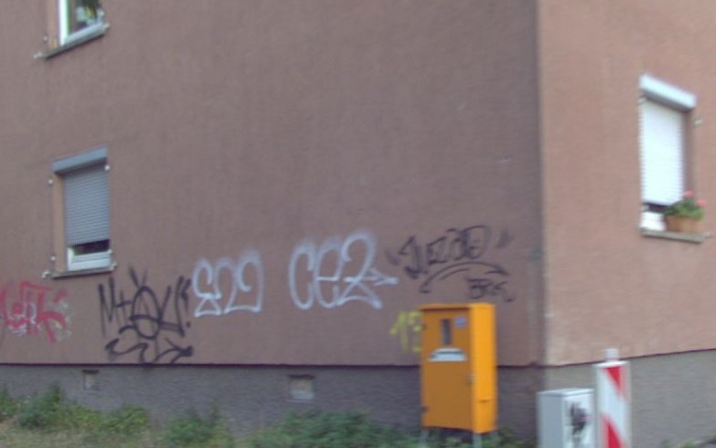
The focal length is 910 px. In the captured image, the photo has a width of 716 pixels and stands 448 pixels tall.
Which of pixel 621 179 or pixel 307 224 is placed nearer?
pixel 621 179

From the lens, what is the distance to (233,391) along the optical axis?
9347 mm

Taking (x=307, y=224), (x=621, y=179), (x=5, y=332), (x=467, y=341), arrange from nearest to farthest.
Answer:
(x=467, y=341) → (x=621, y=179) → (x=307, y=224) → (x=5, y=332)

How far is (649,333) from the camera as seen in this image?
8.15 m

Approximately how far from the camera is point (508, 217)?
23.7ft

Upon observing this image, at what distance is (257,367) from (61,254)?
3.97 metres

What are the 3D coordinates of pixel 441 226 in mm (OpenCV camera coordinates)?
(693, 27, 7607)

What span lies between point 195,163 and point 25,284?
153 inches

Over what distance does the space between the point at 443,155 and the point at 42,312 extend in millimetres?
6707

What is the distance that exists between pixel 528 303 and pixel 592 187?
1.15 metres

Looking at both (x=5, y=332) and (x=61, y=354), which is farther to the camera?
(x=5, y=332)

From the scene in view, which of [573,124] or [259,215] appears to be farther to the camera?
[259,215]

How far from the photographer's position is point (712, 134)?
9.64 metres

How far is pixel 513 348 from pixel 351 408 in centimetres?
186

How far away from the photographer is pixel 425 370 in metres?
7.06

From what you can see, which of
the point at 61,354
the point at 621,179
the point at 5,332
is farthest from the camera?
the point at 5,332

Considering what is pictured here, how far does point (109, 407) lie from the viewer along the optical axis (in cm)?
1081

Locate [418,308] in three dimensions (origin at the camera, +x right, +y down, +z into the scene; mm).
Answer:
(513, 702, 7714)

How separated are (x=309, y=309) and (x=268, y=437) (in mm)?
1306

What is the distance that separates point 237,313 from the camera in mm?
9273

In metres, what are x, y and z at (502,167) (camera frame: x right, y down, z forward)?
(1.14, -0.43, 7.24)

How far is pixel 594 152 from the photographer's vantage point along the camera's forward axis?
764 centimetres

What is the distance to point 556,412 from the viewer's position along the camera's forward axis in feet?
21.2
